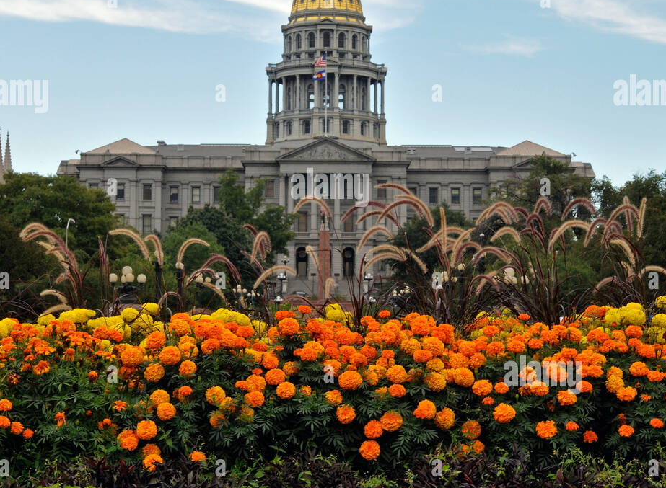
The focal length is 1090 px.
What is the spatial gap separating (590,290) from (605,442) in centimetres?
384

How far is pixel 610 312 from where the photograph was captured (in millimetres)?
11621

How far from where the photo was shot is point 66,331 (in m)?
10.5

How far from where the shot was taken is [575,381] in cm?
1029

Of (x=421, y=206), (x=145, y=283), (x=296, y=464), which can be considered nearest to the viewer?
(x=296, y=464)

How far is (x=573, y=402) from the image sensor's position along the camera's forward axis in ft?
32.3

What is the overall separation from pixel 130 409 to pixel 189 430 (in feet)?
1.82

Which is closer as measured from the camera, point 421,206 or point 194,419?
point 194,419

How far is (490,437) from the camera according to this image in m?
9.95

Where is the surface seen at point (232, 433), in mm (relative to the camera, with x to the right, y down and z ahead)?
(-871, 1647, 9511)

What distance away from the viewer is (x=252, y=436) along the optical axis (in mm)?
9426

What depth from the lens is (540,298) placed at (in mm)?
12053

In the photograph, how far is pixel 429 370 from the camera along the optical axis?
1023 cm

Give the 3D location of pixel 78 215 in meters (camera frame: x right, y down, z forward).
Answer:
(-17.97, -2.04, 76.92)

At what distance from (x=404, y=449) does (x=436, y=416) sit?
1.71 ft

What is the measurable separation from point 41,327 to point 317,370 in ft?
10.1

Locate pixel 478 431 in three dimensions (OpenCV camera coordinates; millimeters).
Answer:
(1303, 1685, 9846)

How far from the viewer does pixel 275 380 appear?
32.6 ft

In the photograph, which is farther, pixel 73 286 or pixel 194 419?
pixel 73 286

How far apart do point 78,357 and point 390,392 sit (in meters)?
3.02

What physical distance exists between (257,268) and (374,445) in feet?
14.3

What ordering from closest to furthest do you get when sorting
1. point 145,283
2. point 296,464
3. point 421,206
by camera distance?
point 296,464, point 421,206, point 145,283

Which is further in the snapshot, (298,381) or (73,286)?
(73,286)
